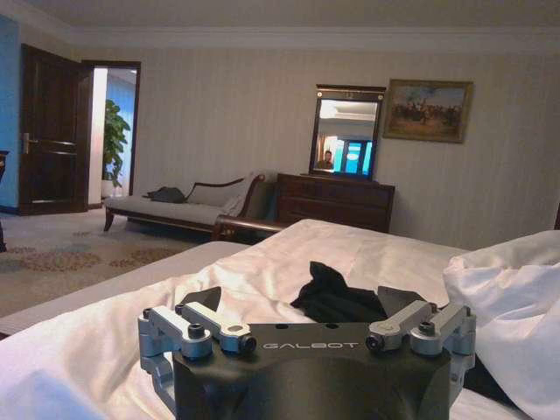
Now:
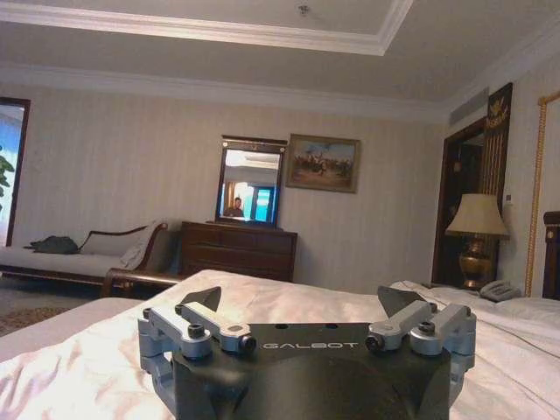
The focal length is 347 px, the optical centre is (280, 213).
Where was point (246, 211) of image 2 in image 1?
[336, 165]
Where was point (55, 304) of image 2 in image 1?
[170, 246]
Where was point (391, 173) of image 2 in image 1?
[509, 119]
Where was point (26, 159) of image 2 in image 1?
[140, 118]
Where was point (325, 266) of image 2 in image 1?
[423, 222]
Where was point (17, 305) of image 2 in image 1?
[142, 245]
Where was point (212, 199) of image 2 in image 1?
[306, 152]
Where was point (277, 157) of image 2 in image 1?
[375, 105]
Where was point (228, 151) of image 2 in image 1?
[323, 102]
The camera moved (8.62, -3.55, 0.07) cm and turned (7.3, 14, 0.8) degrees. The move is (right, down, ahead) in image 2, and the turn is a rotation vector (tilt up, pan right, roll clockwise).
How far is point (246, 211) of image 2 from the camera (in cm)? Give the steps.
Match in image 1: (336, 165)
Lens distortion: small
Without the rotation = (336, 165) rotated by (-7.3, -14, -0.8) degrees = (250, 210)
Parallax in x = 250 − 246 = 4 px, too small to triangulate
Depth by eye ≈ 386.4 cm
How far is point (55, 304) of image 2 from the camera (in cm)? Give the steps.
Match in image 1: (170, 246)
Lens distortion: small
Without the rotation = (170, 246) rotated by (-7.3, -14, -0.8) degrees = (63, 301)
Parallax in x = 63 − 55 = 8 px, too small to triangulate
Depth by eye ≈ 307.1 cm
